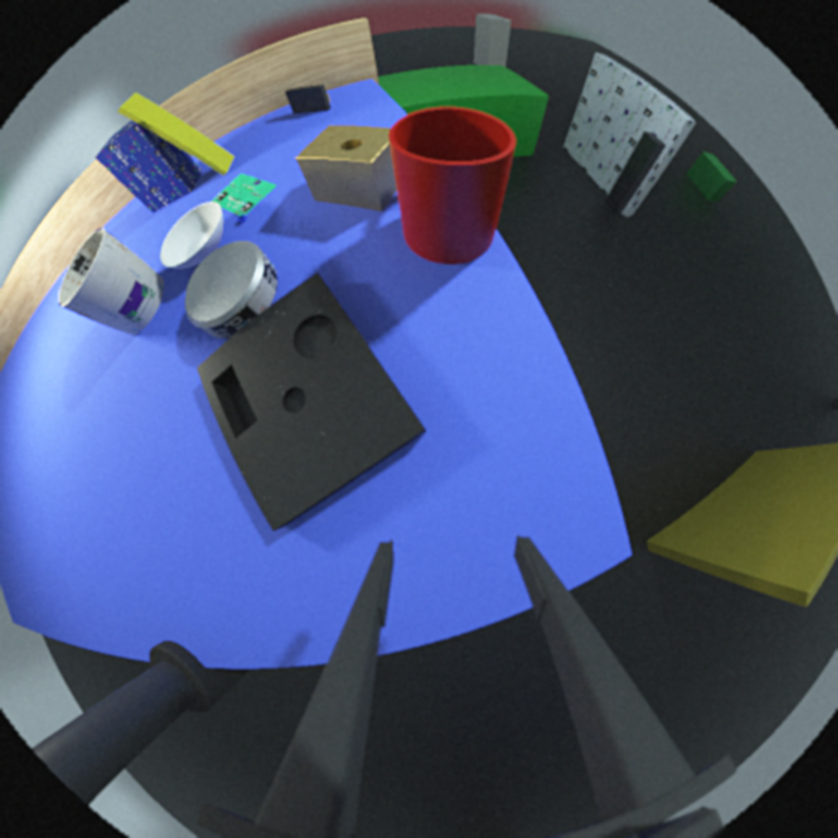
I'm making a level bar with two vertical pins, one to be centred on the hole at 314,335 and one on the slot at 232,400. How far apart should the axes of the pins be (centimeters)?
approximately 7.9 cm
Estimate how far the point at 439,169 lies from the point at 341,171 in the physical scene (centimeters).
approximately 12.0 cm
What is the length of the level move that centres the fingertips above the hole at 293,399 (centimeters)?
approximately 12.7 cm
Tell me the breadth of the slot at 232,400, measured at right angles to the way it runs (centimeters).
approximately 2.4 cm
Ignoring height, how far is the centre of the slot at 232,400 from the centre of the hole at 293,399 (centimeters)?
approximately 5.3 cm
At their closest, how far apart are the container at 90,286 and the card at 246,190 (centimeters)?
approximately 10.7 cm
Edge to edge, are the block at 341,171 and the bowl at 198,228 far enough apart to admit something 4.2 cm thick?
yep
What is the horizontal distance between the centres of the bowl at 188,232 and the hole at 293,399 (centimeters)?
approximately 23.2 cm
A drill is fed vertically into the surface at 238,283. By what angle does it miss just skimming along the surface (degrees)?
approximately 90 degrees
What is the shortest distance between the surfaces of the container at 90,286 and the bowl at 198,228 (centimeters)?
approximately 2.0 cm
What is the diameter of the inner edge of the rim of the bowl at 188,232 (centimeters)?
approximately 8.0 cm
